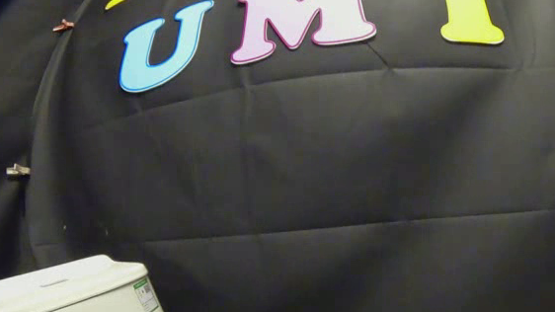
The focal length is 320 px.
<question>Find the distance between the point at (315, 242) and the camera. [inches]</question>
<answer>26.6 inches.</answer>
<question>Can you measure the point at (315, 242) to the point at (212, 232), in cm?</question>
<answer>25.3 centimeters.</answer>
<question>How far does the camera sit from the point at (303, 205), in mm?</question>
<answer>698 millimeters.</answer>
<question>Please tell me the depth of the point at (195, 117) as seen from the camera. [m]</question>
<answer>0.825 meters.</answer>
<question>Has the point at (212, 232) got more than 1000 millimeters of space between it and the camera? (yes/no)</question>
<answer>No.</answer>
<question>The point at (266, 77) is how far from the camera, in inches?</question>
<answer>30.9 inches.</answer>
